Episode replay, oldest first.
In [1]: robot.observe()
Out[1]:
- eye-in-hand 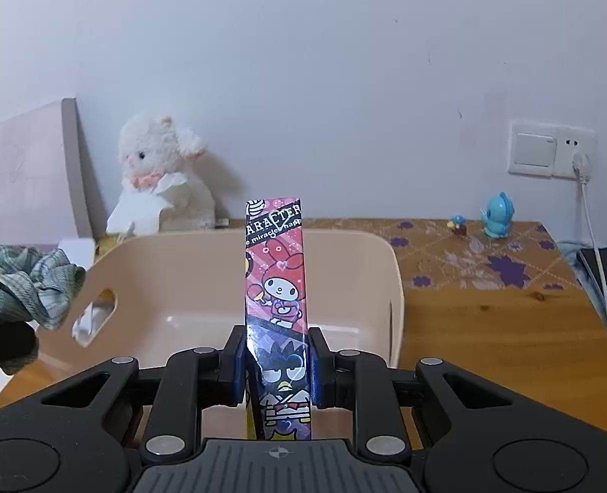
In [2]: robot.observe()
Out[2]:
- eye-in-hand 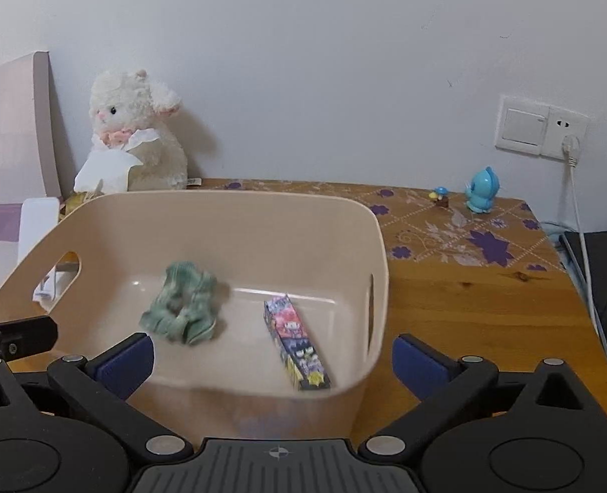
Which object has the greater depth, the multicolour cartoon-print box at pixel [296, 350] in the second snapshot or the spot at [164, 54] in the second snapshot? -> spot at [164, 54] in the second snapshot
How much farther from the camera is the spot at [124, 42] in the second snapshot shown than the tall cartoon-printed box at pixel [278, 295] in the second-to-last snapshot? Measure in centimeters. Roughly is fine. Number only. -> 38
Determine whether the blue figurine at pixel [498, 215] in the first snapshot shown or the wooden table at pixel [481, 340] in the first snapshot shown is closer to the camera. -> wooden table
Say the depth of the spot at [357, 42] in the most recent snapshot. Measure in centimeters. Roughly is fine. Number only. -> 48
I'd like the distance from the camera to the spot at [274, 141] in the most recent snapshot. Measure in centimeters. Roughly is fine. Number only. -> 59
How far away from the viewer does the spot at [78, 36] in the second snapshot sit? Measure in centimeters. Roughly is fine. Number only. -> 49
